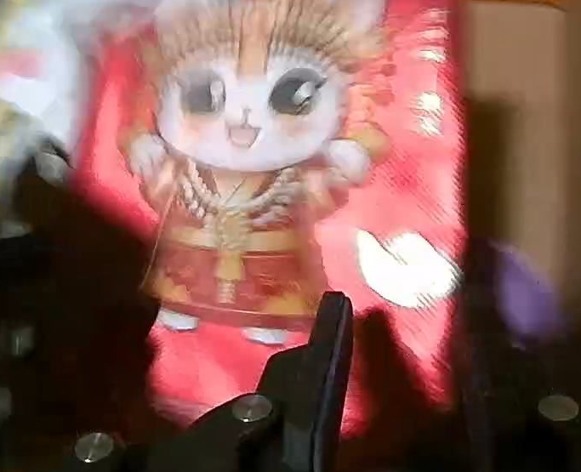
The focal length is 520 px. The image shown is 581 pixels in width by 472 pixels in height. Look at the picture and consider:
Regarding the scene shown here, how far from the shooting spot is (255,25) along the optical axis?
0.190m

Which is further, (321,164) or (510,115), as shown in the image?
(510,115)

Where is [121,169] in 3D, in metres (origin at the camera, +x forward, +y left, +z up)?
(0.195, 0.066, 0.024)

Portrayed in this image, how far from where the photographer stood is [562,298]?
0.185 meters

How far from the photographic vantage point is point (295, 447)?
0.077m

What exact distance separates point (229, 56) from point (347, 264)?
0.302 feet

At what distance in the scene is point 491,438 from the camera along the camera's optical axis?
0.073 metres

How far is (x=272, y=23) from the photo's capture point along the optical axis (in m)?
0.188

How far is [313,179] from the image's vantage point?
0.166m

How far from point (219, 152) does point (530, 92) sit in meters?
0.162

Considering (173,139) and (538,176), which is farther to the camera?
(538,176)

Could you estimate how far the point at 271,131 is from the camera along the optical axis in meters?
0.175

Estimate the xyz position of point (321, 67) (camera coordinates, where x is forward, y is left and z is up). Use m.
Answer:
(0.174, -0.010, 0.058)

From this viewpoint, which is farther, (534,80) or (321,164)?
(534,80)

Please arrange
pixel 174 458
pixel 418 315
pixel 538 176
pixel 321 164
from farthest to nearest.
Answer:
pixel 538 176 > pixel 321 164 > pixel 418 315 > pixel 174 458

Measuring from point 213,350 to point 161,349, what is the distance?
2.0 cm

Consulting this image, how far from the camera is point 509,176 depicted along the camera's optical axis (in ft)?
0.752

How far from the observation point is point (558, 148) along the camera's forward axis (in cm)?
22.3

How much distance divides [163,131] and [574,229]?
161 mm

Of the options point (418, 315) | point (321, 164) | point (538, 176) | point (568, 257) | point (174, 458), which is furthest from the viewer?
point (538, 176)

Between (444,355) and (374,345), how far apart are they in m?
0.020

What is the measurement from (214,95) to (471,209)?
0.126 metres

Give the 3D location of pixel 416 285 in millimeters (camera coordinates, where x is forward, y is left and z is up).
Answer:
(145, -35, -14)
